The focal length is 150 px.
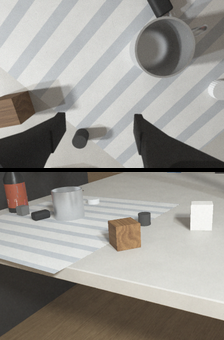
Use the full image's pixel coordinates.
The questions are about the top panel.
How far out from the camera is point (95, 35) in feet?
0.894

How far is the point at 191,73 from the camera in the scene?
0.285 metres

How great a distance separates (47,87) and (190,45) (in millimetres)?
265

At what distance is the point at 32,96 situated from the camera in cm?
30.1

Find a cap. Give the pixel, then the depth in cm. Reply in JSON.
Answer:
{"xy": [80, 138], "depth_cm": 28.9}

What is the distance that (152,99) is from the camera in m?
0.298

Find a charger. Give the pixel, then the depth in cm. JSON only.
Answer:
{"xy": [161, 7], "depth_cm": 24.1}

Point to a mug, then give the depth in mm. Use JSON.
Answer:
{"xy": [164, 46], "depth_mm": 271}

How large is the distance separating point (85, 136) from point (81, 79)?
0.114 m

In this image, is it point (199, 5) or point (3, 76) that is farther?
point (3, 76)

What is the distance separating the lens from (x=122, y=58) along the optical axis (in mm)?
281

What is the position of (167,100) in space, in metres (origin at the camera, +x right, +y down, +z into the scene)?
(0.113, 0.034, 0.298)

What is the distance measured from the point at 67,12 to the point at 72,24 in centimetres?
2.3

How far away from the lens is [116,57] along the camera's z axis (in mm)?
280

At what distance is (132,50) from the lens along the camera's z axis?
0.234 m

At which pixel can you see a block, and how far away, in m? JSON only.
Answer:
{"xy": [15, 108], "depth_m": 0.254}

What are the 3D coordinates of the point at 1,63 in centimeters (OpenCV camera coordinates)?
(-21.6, -3.9, 28.7)

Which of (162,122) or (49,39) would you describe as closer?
(49,39)

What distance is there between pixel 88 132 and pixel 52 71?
0.147 meters

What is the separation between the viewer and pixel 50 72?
289 millimetres

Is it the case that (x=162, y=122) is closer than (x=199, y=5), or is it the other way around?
(x=199, y=5)
